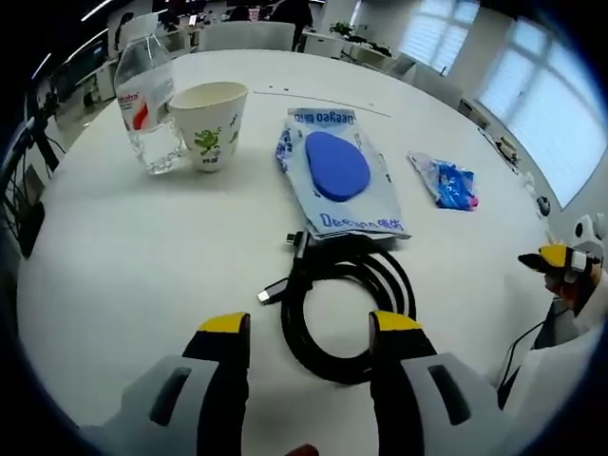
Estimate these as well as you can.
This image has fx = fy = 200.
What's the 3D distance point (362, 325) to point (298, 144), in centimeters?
21 centimeters
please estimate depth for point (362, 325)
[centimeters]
14 centimeters
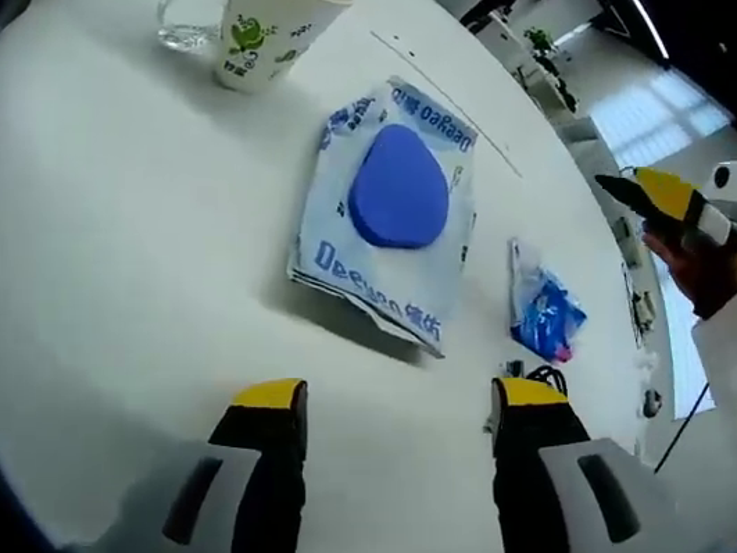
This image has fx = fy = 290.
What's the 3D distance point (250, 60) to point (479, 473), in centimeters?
31 centimeters
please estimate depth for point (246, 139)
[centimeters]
14 centimeters
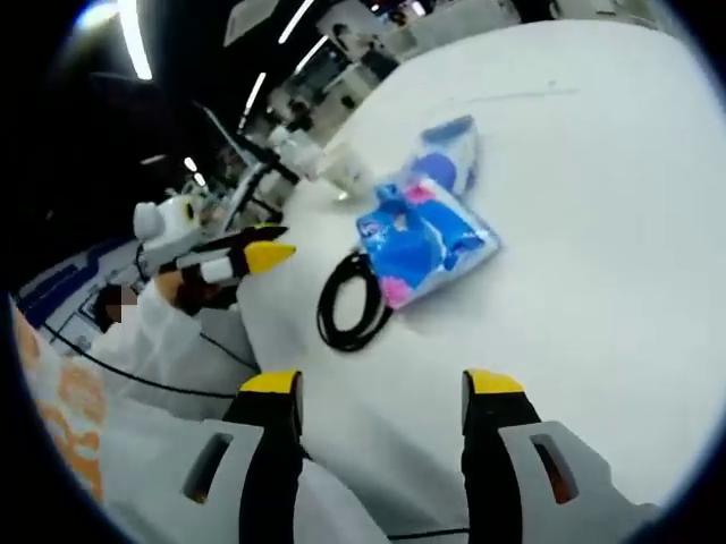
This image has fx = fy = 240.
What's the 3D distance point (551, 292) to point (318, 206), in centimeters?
46 centimeters
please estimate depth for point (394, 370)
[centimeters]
20 centimeters
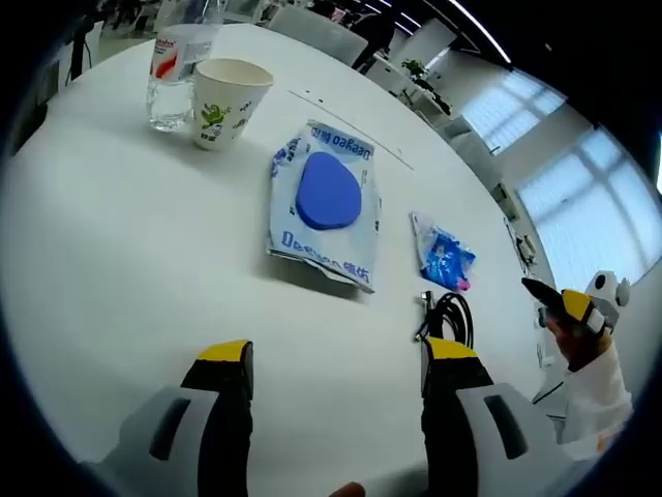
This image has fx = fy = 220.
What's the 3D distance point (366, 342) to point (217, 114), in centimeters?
24 centimeters
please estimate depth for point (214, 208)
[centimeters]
16 centimeters
